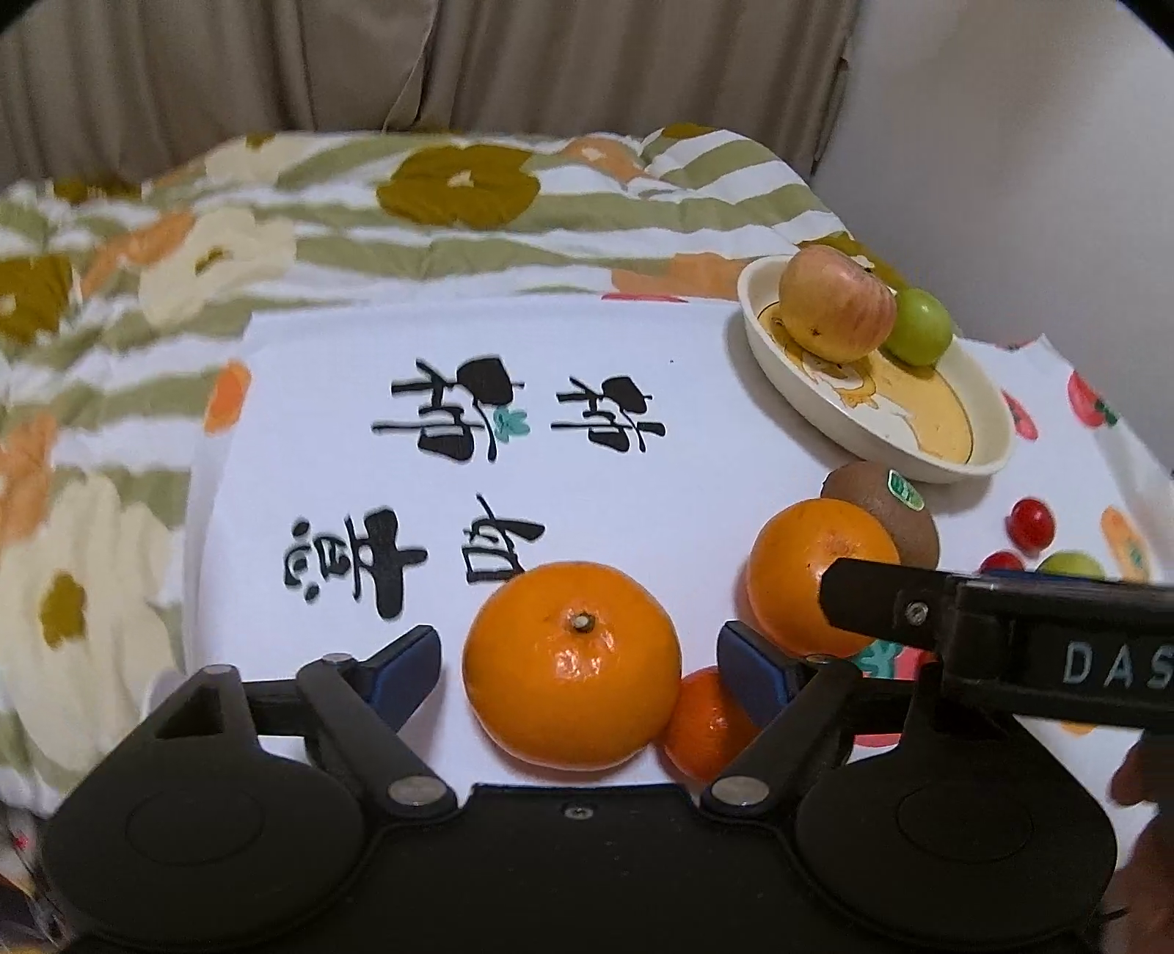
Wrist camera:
### Which is true of the orange near <572, 654> compared with the small green fruit near <919, 339>: it is farther from the camera, or it is closer to the camera?
Closer.

### From the camera's view, compared with the cream plate near <939, 425>, is the orange near <572, 654> right or left?
Left.

### Compared with the small green fruit near <919, 339>, which side is the orange near <572, 654> on in the image, left or right?
Left.

### Assuming the orange near <572, 654> stays put, should the small green fruit near <919, 339> be carried down or up in the picture to reach it?
Down.

### Quick check: is the orange near <572, 654> less than 30 mm wide? Return a boolean.
False

### When the orange near <572, 654> is moved over to the cream plate near <939, 425>, does it end up farther from the camera or closer to it?
Farther.

